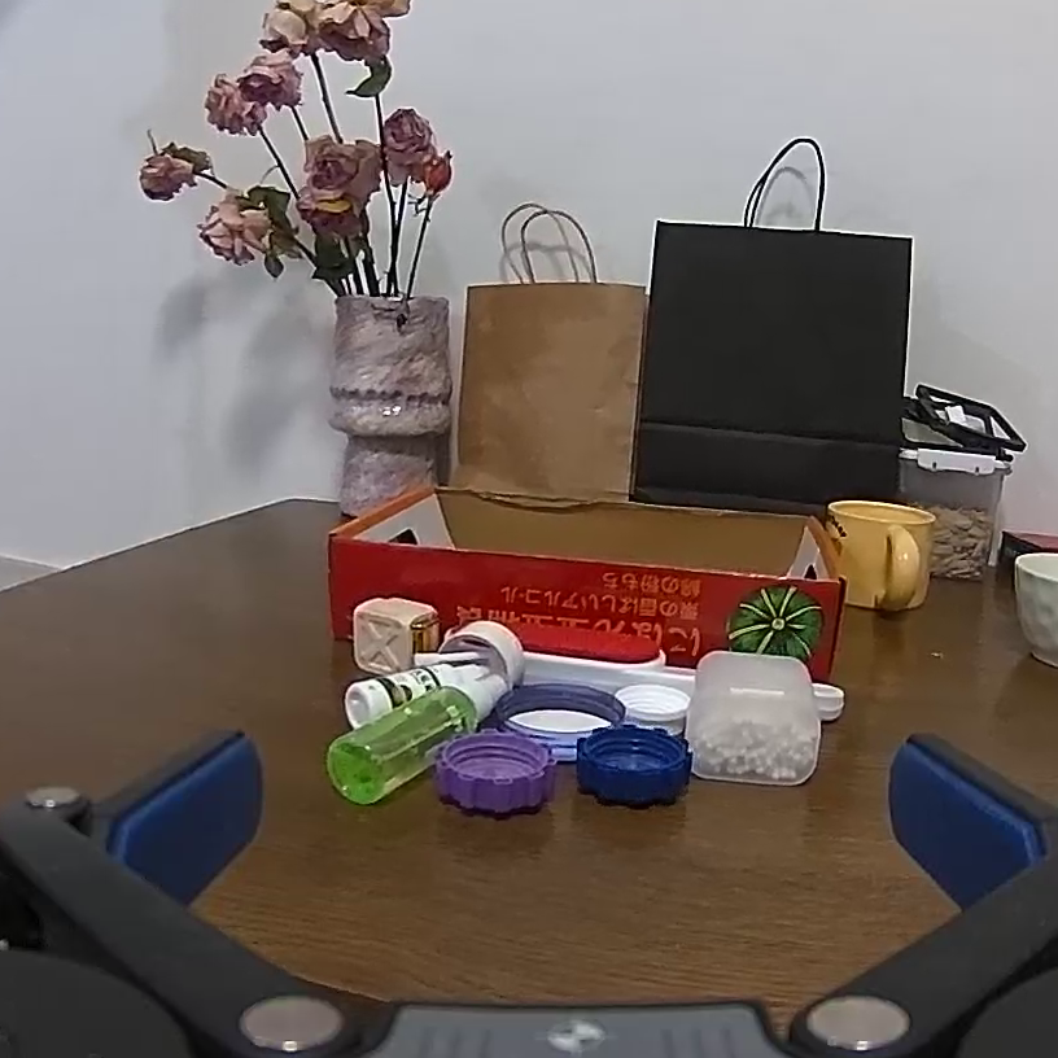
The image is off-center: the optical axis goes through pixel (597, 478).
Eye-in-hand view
> Report x, y, z in millimeters for the green bottle, relative to the camera, with axes x right, y down, z forward.
[-88, 106, 407]
